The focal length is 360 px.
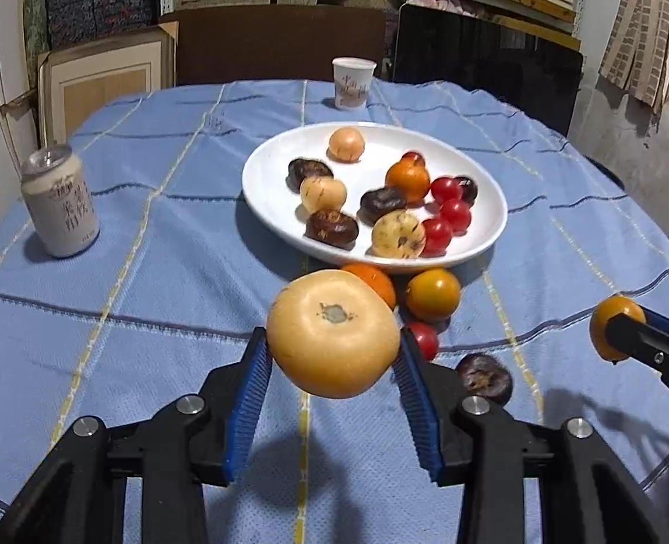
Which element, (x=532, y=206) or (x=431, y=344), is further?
(x=532, y=206)

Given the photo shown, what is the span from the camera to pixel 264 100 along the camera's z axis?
1.844 ft

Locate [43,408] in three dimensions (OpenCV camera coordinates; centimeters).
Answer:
(-18.8, 9.3, 16.4)

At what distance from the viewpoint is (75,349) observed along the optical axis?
202 millimetres

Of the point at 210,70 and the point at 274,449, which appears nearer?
the point at 274,449

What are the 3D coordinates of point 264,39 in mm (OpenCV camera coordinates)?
(-266, -882, 1142)

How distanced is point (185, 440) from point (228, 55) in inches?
56.37

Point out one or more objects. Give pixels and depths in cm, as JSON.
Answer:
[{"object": "pale fruit", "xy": [334, 334], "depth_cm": 10.4}]

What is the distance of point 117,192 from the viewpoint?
33.0 centimetres

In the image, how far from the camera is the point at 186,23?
1.040 m

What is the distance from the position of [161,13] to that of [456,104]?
1202 mm

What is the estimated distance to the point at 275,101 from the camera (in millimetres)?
560

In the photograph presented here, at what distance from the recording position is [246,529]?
0.466 ft

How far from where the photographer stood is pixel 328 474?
170 mm

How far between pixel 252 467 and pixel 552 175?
1.774 ft

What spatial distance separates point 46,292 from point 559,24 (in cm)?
205.3

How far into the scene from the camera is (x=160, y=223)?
30.2 cm

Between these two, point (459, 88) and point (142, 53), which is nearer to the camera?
point (459, 88)
